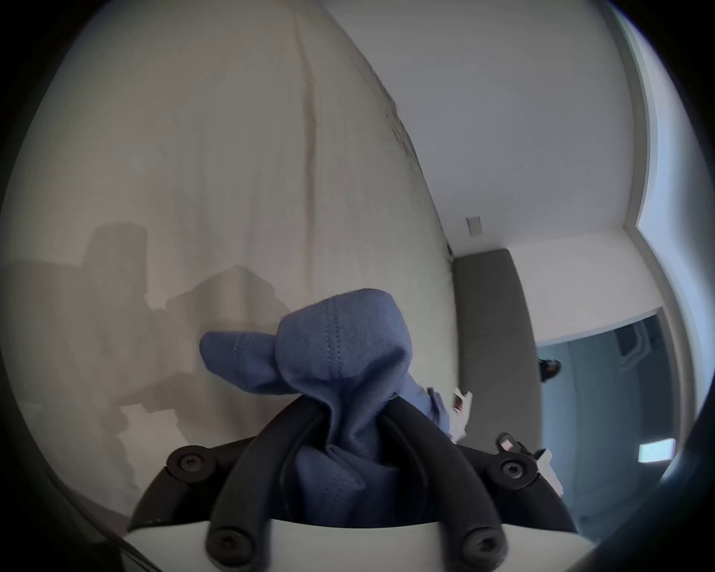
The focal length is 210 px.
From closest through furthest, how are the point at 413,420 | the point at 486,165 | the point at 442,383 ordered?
the point at 413,420 < the point at 442,383 < the point at 486,165

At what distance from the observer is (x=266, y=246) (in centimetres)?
17.2

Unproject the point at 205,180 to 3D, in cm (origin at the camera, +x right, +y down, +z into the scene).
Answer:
(-11.6, -8.2, 12.2)

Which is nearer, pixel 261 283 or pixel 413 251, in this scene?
pixel 261 283

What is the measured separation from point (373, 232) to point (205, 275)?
29.4 cm

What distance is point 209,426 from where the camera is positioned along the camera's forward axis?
10.3 centimetres

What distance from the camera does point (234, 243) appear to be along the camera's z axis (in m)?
0.145

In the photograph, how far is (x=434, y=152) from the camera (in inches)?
42.18

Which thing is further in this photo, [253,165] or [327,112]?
[327,112]

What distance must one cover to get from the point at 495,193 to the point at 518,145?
0.390 meters

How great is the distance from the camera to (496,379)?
958 millimetres

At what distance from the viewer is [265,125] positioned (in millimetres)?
172

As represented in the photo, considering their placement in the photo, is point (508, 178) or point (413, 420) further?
point (508, 178)

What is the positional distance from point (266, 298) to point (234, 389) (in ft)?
0.255

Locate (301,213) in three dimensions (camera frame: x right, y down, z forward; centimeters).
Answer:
(-6.1, -7.9, 21.4)

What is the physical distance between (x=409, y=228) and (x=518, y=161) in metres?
1.103

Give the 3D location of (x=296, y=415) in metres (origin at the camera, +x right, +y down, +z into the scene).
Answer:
(-0.024, 0.050, 0.071)

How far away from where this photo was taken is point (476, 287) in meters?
1.385

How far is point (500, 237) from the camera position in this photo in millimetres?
1411

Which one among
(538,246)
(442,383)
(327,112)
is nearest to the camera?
(327,112)

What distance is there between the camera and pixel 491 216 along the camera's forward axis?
1.301m

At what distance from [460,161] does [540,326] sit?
116.4 centimetres

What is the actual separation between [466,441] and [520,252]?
1441 mm
